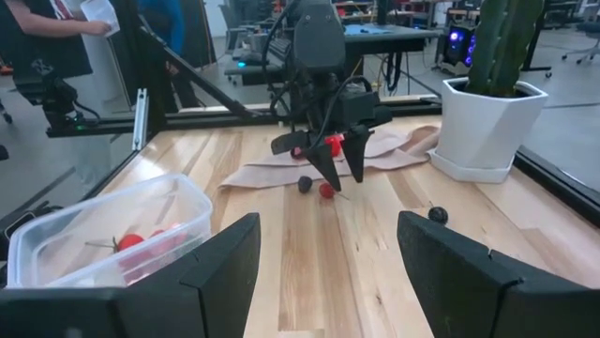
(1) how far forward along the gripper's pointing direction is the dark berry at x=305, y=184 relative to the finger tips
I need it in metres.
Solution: 0.355
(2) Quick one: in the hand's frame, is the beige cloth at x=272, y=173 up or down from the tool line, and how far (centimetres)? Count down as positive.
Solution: 13.9
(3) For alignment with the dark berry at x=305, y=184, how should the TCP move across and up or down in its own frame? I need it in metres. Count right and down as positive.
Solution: [-0.004, 0.137]
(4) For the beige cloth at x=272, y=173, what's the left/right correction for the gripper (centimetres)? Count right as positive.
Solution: -6.2
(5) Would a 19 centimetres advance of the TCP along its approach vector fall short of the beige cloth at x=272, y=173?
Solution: yes
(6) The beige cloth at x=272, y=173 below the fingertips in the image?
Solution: no
